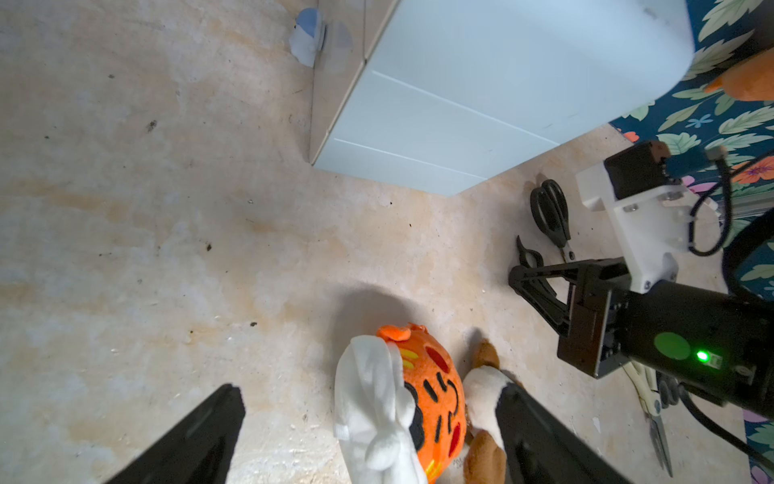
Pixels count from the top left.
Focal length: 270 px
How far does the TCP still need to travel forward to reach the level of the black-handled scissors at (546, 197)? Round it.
24 cm in the pointing direction.
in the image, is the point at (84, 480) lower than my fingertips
Yes.
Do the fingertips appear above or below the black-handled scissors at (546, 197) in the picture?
The fingertips appear below the black-handled scissors at (546, 197) in the picture.
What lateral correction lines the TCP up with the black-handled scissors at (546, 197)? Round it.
I'd say 20 cm right.
